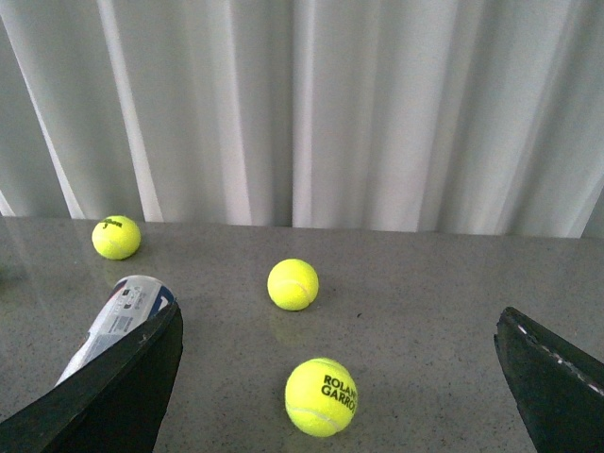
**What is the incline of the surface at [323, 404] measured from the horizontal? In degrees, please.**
52 degrees

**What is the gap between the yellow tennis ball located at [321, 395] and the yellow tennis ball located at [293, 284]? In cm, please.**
12.5 centimetres

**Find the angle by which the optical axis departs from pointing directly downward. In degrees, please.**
60 degrees

